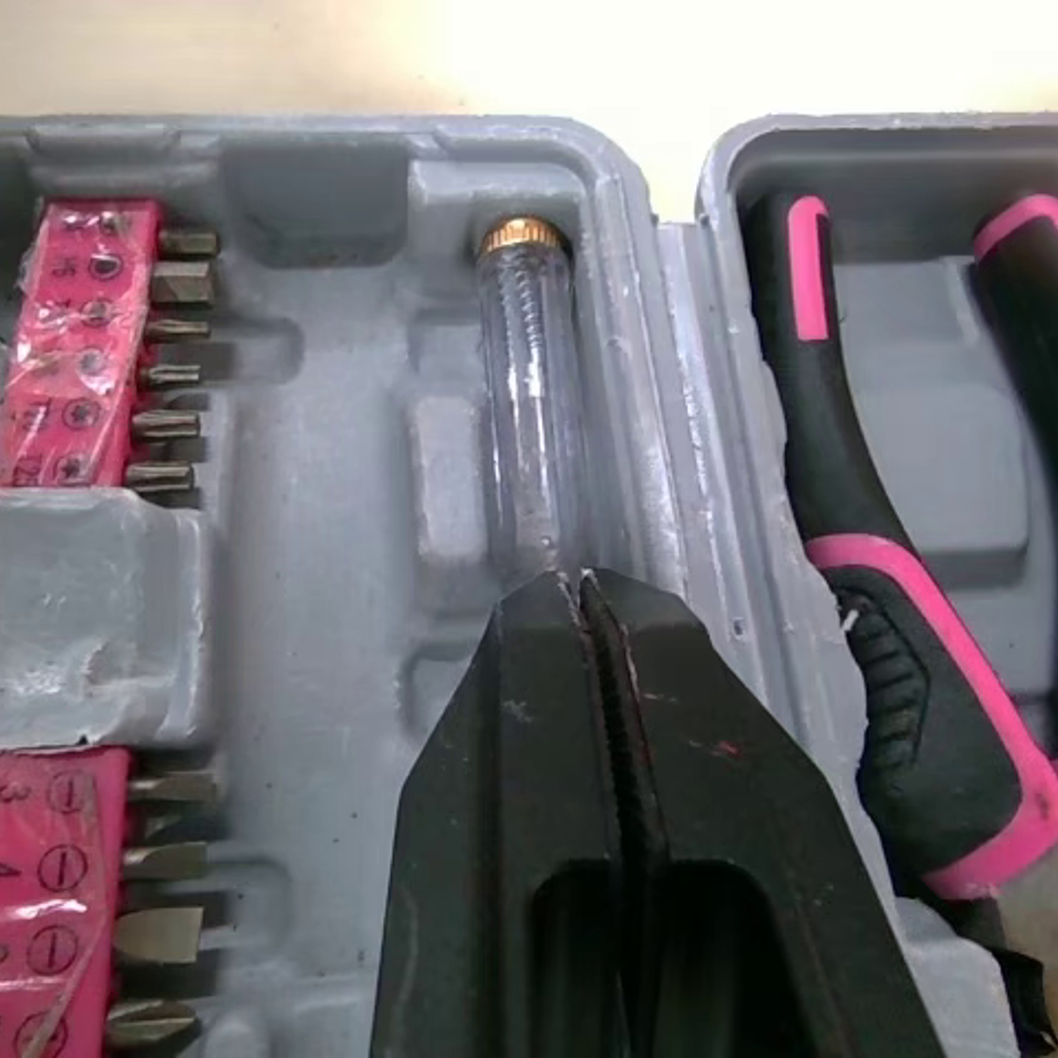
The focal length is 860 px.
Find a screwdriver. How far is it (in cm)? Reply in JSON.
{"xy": [962, 792], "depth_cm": 9.3}
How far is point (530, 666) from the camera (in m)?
0.076
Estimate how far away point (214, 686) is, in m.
0.101
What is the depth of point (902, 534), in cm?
10.5
